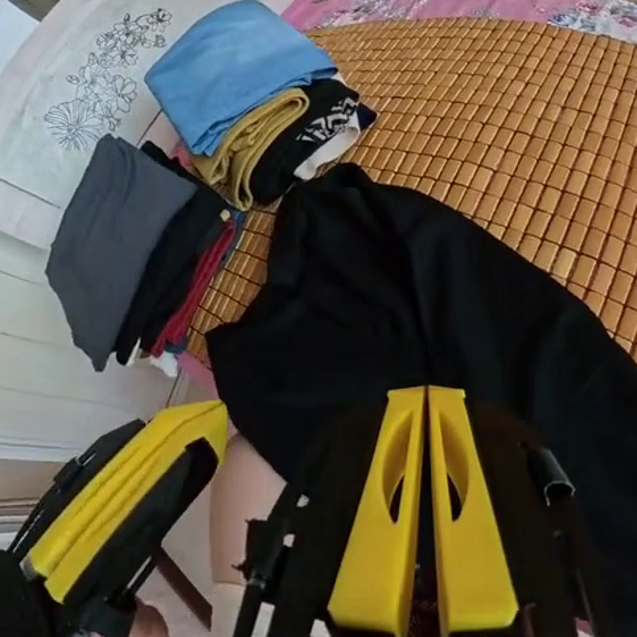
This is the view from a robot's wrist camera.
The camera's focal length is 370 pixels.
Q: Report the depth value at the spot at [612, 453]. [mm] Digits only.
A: 244
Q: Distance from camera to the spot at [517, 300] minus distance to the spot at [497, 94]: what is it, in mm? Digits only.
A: -128
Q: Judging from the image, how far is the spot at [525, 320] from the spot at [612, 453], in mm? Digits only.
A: 156
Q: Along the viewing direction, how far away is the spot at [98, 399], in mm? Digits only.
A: 1224
